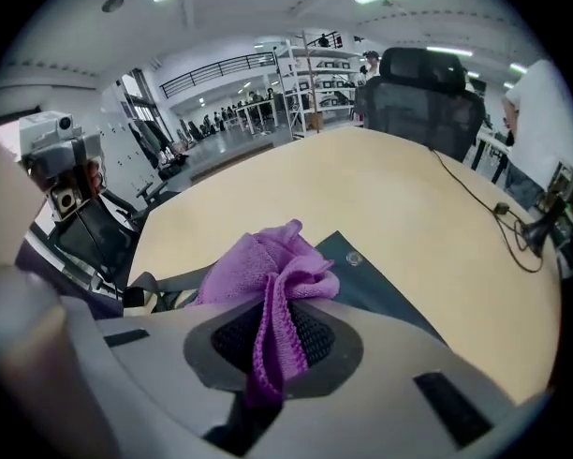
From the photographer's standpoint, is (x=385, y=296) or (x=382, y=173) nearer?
(x=385, y=296)

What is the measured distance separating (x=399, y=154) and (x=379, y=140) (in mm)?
130

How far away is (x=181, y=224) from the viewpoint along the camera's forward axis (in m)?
0.299

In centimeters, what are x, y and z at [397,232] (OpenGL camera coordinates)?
(16.4, -0.6, -18.0)

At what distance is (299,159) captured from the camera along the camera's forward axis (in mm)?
398

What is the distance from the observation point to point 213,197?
34.8 centimetres

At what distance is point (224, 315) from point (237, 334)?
1.7 centimetres

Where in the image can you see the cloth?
(274, 266)

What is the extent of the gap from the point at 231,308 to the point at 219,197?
0.325 m

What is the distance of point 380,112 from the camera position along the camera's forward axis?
0.463 m

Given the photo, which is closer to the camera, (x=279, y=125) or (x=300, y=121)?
(x=300, y=121)

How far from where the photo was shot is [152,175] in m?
1.522

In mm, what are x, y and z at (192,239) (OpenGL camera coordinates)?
(-190, -21, -253)

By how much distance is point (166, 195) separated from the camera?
106.3 centimetres

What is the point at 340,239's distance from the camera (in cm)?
18.8

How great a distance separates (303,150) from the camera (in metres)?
0.446

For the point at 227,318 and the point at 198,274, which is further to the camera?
the point at 198,274

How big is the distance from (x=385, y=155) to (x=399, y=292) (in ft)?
1.274
